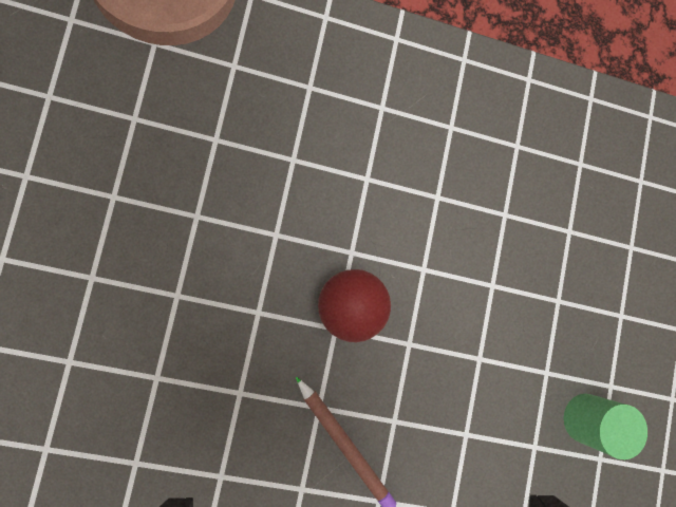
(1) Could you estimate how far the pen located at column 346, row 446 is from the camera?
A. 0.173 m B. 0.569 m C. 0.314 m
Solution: C
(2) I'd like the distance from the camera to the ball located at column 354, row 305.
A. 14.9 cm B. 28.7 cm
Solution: B
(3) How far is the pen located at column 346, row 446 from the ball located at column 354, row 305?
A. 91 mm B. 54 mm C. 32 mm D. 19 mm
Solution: A
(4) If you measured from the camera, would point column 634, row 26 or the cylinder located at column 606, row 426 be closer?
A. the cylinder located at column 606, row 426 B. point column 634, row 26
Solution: A
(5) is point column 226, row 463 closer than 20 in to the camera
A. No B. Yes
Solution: B
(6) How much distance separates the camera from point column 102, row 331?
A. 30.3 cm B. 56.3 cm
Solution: A
